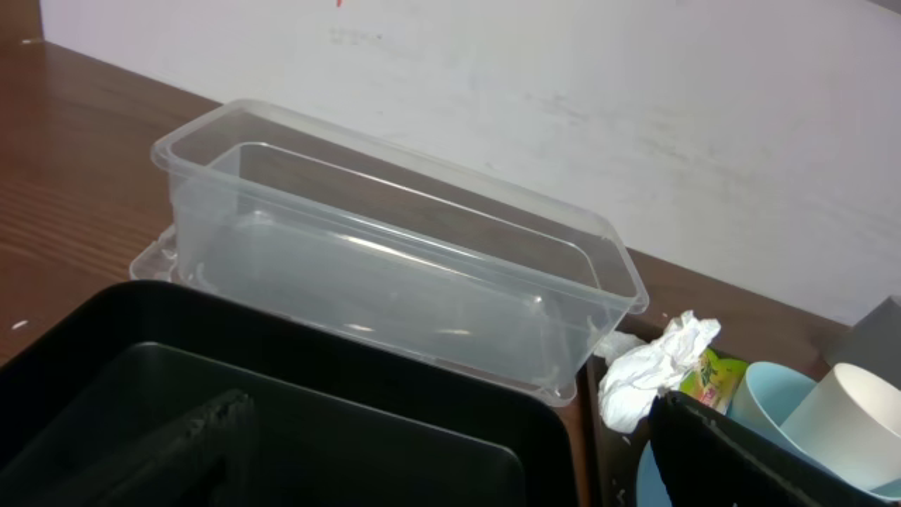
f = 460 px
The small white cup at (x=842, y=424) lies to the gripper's right.
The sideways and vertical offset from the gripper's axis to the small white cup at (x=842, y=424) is 10.5in right and 6.7in down.
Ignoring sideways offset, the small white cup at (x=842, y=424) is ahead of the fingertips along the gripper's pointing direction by 6.2in.
